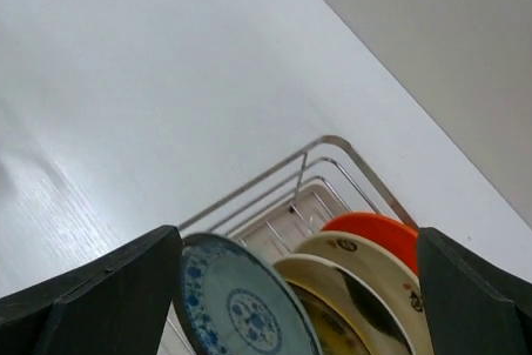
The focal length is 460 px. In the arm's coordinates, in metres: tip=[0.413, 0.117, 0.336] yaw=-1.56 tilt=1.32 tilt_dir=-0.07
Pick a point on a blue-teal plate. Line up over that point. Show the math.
Blue-teal plate: pixel (240, 314)
Spot straight below the gripper: (227, 324)
Offset right in the picture: about 0.008 m
Offset up in the picture: about 0.006 m
Picture right, in the arm's axes = (cos(yaw), sin(yaw)) = (cos(-1.56), sin(-1.56)) = (0.011, -1.000)
Picture up, in the arm's axes = (-sin(yaw), cos(yaw)) = (1.000, 0.011)
Move = offset right * picture right + offset up * picture up = 0.008 * (0.011, -1.000) + 0.006 * (1.000, 0.011) = (0.006, -0.008) m
Target = tip + move = (0.413, 0.117) + (0.006, -0.008) = (0.419, 0.109) m
Length of the move = sqrt(0.006^2 + (-0.008)^2) = 0.010 m
Lined up before the move (within 0.02 m)? 0.010 < 0.02, so yes
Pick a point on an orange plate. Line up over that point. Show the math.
Orange plate: pixel (386, 232)
Spot straight below the gripper: (227, 324)
Offset right in the picture: about 0.106 m
Offset up in the picture: about 0.063 m
Picture right, in the arm's axes = (cos(yaw), sin(yaw)) = (cos(-1.56), sin(-1.56)) = (0.011, -1.000)
Picture up, in the arm's axes = (-sin(yaw), cos(yaw)) = (1.000, 0.011)
Move = offset right * picture right + offset up * picture up = 0.106 * (0.011, -1.000) + 0.063 * (1.000, 0.011) = (0.064, -0.105) m
Target = tip + move = (0.413, 0.117) + (0.064, -0.105) = (0.477, 0.012) m
Length of the move = sqrt(0.064^2 + (-0.105)^2) = 0.123 m
Lined up before the move (within 0.02 m)? 0.123 >= 0.02, so no
